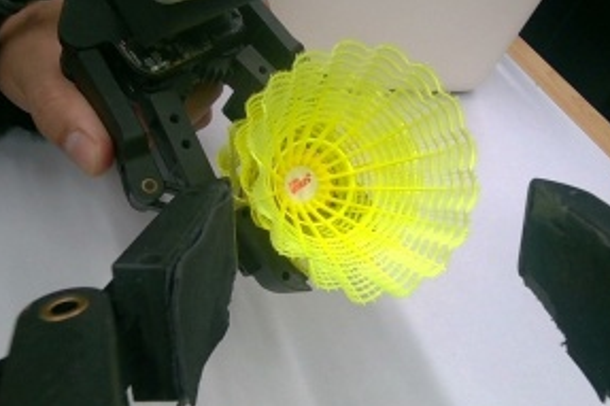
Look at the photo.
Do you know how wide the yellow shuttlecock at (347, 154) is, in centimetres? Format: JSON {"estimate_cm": 6.9}
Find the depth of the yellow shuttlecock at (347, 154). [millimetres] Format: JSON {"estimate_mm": 167}
